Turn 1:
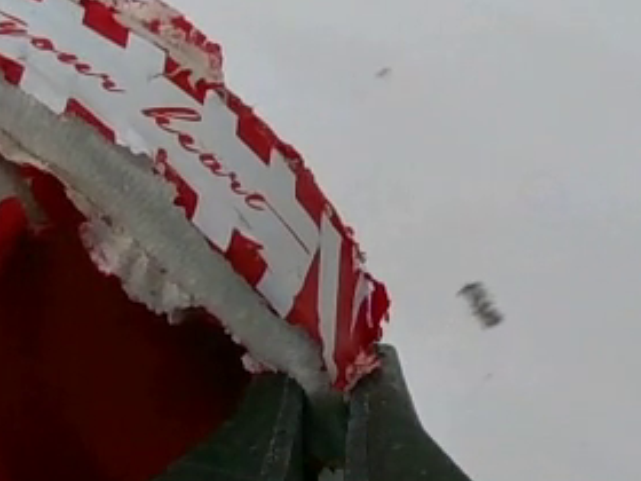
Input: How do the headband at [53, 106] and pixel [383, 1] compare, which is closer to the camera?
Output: the headband at [53, 106]
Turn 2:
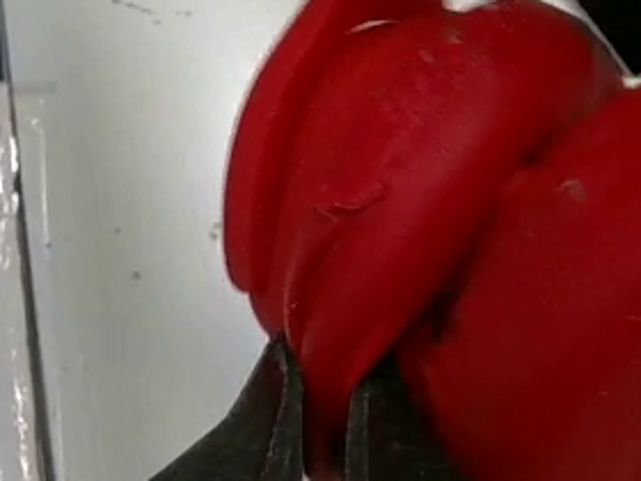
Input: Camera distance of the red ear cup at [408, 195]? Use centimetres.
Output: 11.4 centimeters
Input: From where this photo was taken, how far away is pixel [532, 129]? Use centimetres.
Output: 11.4 centimeters
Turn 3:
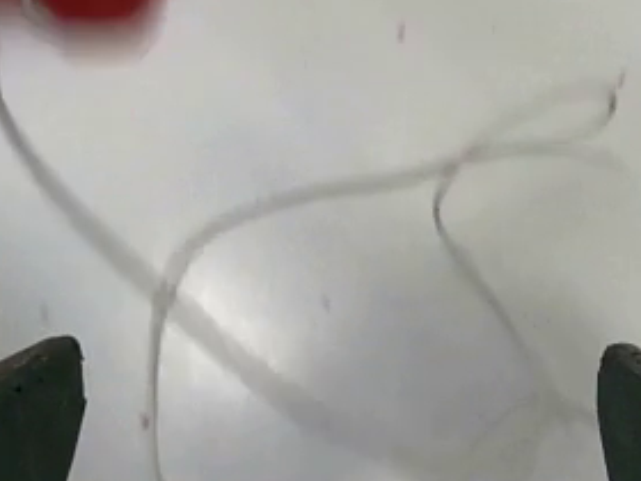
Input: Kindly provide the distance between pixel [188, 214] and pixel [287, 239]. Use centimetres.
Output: 4.8 centimeters
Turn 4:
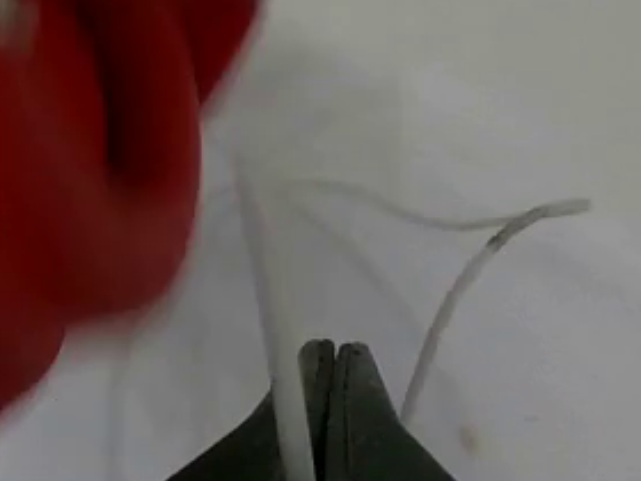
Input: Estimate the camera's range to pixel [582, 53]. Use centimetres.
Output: 36.7 centimeters
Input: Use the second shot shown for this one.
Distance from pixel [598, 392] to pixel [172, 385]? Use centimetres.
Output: 31.2 centimeters
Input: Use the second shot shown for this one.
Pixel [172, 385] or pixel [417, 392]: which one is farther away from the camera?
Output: pixel [172, 385]
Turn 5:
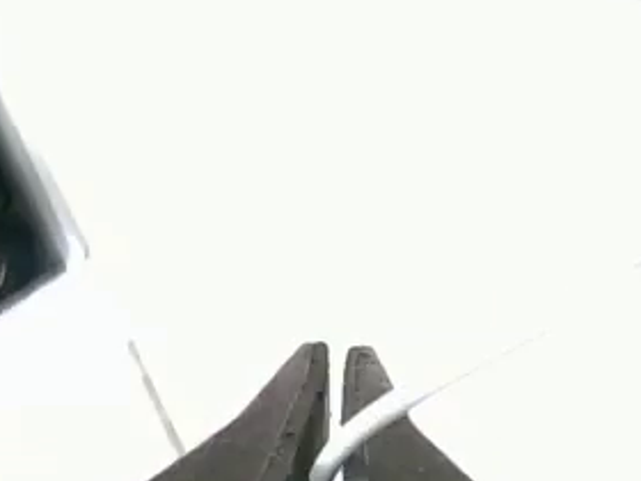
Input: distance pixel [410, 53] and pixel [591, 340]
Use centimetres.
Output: 16.5 centimeters
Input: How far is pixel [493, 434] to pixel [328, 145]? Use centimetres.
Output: 16.2 centimeters
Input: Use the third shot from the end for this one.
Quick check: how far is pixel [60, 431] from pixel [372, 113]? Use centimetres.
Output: 31.1 centimeters
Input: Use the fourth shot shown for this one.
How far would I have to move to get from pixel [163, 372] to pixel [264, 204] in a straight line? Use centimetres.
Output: 7.8 centimeters
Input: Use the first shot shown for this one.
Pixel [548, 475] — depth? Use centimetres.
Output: 43.4 centimeters
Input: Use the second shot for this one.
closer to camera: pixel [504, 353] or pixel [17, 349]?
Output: pixel [504, 353]
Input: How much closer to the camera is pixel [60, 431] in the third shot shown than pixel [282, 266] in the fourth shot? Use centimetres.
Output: 22.1 centimeters
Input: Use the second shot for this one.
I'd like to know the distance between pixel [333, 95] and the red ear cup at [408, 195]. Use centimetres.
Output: 3.1 centimeters
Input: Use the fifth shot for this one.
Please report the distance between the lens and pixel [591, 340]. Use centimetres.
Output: 38.8 centimeters
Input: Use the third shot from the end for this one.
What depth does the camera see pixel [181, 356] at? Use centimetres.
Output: 38.4 centimeters
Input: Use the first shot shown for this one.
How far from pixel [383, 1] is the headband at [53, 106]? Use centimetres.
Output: 50.0 centimeters
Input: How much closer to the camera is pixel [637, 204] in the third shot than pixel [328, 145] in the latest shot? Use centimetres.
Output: 6.1 centimeters
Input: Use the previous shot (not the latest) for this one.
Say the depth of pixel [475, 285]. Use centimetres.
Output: 37.4 centimeters
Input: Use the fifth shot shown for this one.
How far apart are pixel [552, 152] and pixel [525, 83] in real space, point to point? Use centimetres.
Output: 3.7 centimeters
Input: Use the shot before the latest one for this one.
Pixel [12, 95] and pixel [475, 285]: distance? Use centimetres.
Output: 28.0 centimeters
